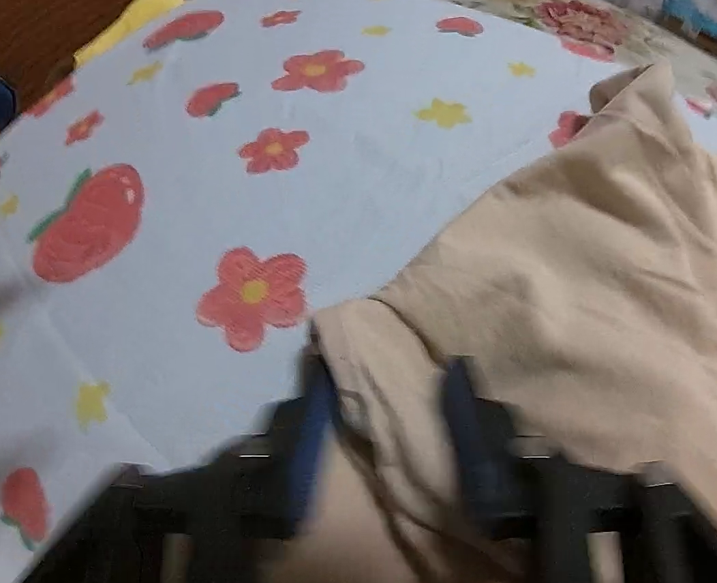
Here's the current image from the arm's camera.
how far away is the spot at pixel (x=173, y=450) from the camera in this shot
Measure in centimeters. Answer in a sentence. I'd say 16.7 cm.
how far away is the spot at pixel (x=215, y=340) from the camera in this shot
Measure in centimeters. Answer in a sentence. I'd say 19.3 cm.
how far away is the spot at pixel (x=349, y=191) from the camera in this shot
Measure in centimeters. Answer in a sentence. I'd say 23.2 cm.
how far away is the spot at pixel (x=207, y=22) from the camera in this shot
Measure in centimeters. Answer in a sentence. I'd say 37.0 cm.
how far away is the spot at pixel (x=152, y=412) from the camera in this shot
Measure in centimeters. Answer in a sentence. I'd say 17.6 cm.
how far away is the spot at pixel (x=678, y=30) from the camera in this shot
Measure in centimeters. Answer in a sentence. I'd say 102.7 cm.
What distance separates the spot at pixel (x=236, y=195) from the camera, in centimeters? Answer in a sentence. The depth is 23.7 cm.
